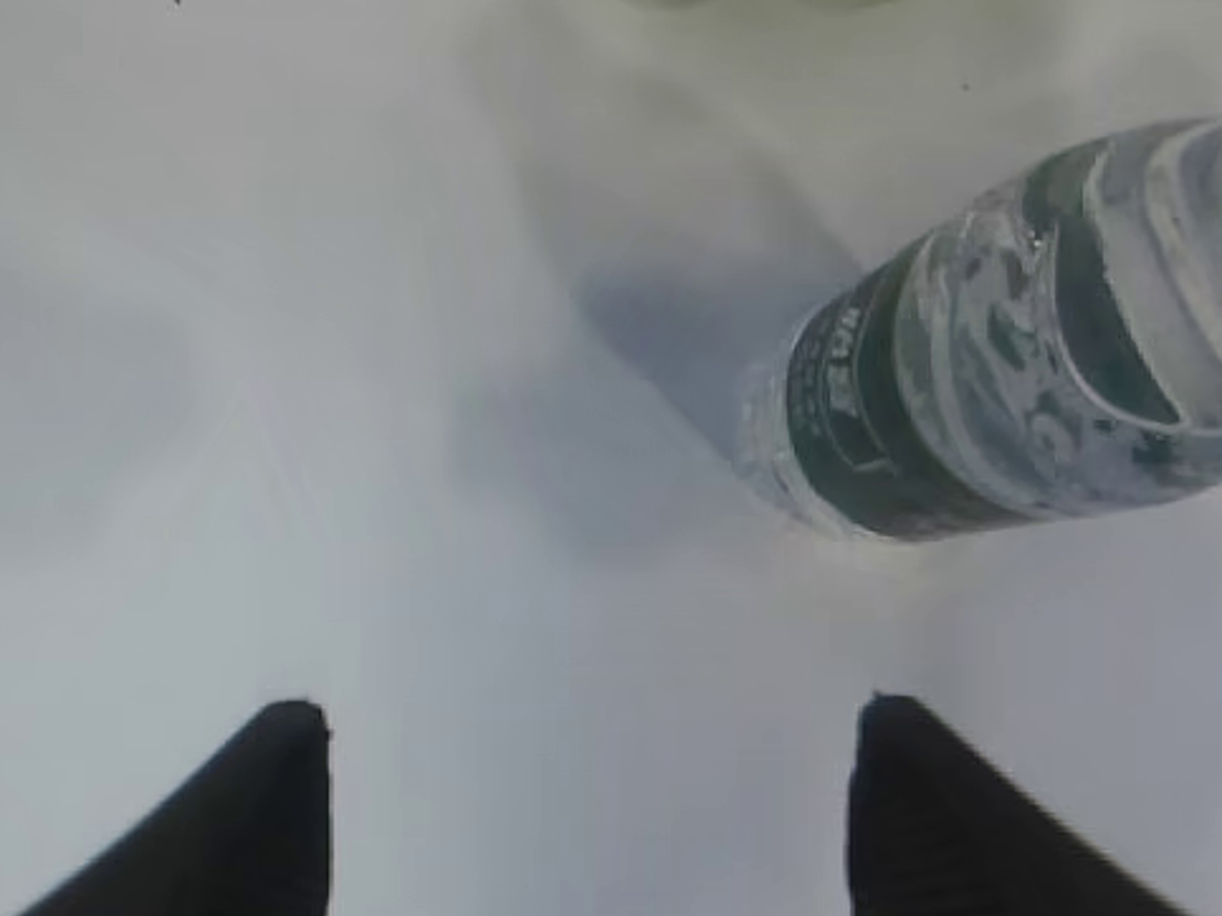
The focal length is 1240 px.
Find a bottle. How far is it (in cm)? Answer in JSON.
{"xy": [1144, 312], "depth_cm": 17.0}
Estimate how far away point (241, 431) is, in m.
0.275
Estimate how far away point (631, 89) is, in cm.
30.6
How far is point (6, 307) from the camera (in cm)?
26.9
